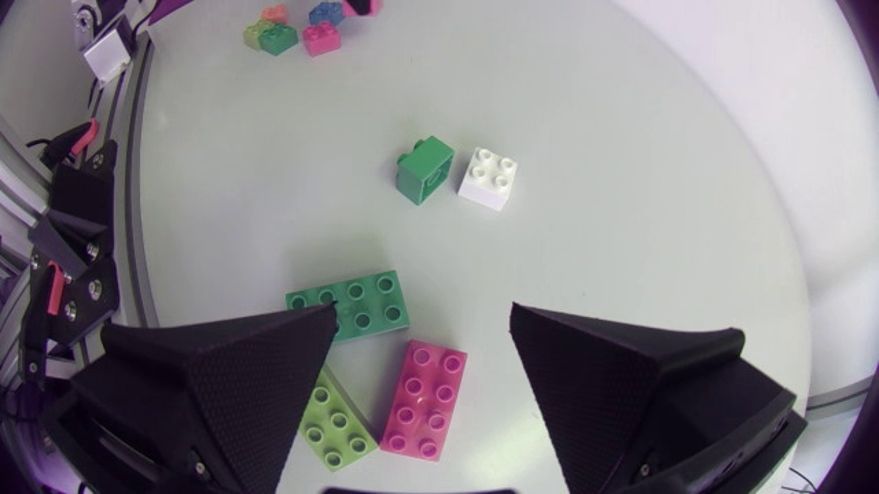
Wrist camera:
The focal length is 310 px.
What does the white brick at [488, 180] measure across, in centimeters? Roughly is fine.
3 centimeters or so.
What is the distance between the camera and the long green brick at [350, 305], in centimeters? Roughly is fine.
Its depth is about 16 centimeters.
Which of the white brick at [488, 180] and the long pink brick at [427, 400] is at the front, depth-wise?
Should be the long pink brick.
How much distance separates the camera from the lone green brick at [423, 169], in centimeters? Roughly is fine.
Estimated at 18 centimeters.
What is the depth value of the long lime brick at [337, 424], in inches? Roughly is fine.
Roughly 5 inches from the viewpoint.
